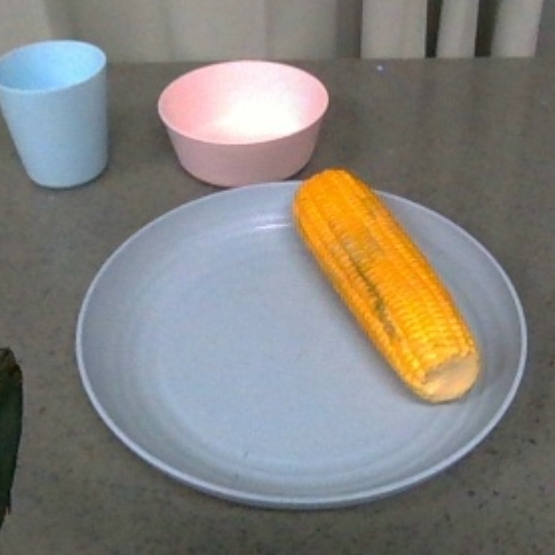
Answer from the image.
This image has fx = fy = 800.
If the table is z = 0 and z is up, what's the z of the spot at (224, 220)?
Its height is 2.0 centimeters.
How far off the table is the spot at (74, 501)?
Its height is 0.0 centimeters.
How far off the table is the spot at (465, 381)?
Its height is 2.5 centimeters.
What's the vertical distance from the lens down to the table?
The camera is at 30.7 centimeters.
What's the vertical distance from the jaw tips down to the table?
The drop is 23.3 centimeters.
